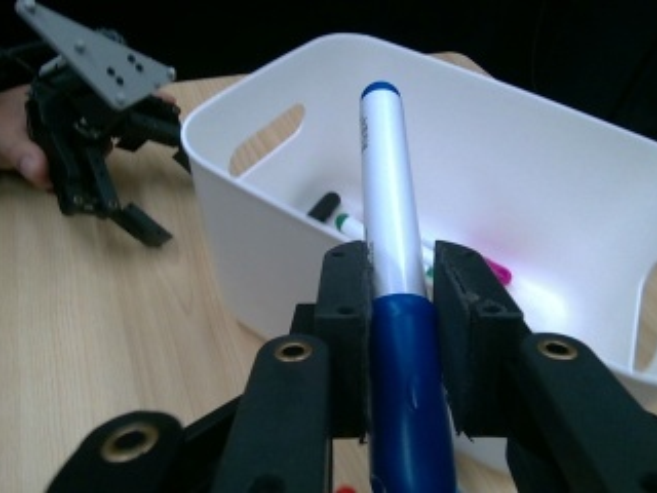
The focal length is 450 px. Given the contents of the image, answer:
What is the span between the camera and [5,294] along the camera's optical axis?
324mm

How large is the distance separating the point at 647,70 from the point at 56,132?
1.657 m

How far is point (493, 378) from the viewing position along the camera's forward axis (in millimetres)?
72

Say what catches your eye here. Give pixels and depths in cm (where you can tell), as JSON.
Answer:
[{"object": "blue marker", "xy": [391, 206]}, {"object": "white bin", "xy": [588, 134], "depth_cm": 27.2}]

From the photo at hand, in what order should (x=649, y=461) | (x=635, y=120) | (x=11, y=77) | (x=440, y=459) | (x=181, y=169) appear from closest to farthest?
(x=649, y=461) → (x=440, y=459) → (x=11, y=77) → (x=181, y=169) → (x=635, y=120)

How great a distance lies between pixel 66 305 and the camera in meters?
0.323

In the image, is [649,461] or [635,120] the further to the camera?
[635,120]

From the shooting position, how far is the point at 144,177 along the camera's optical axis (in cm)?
41.9

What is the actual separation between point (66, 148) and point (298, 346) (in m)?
0.311

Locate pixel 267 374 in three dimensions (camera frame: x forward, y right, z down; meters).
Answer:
(0.062, -0.008, 0.018)

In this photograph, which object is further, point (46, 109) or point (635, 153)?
point (46, 109)

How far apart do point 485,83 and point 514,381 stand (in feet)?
0.880

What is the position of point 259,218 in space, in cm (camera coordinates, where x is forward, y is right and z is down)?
(20.7, -3.1, -1.3)

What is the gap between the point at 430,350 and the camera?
87mm

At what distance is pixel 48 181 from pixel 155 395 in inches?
6.66

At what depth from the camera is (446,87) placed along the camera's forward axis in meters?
0.305

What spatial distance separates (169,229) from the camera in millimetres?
379

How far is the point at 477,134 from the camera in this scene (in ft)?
1.034
